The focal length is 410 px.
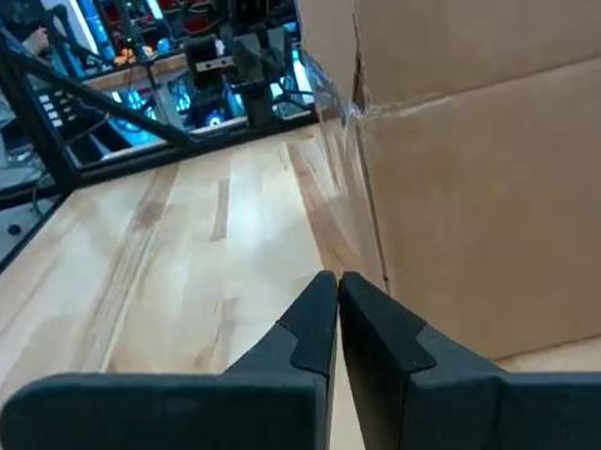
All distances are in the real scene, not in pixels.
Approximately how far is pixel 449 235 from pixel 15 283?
45.2 cm

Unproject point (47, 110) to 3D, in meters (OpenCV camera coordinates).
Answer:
(-0.378, -0.170, 0.612)

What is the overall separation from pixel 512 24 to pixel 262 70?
418mm

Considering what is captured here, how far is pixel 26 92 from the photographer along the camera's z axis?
584mm

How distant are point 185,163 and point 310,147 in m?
0.207

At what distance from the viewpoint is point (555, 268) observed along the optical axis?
0.644 ft

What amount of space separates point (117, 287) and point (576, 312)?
14.22 inches

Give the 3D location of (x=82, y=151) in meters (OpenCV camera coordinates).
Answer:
(-0.354, -0.120, 0.666)

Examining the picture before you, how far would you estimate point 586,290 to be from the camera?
0.205 meters

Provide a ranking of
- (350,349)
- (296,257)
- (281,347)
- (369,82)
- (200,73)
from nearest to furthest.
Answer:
(281,347) < (350,349) < (369,82) < (296,257) < (200,73)

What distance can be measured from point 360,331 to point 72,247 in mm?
484

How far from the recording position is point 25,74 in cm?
58.5

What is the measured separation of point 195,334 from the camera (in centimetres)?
30.5

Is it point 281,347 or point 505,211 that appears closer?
point 281,347

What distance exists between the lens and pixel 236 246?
393 millimetres

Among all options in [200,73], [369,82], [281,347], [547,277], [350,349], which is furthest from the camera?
[200,73]

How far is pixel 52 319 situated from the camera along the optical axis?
1.198 ft

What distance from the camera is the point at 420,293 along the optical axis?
198mm

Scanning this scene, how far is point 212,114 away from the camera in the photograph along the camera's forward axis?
0.666 meters

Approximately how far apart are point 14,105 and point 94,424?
0.704 metres

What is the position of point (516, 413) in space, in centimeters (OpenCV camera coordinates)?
(1.9, 1.6, 3.4)

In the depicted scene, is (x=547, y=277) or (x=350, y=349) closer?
(x=350, y=349)
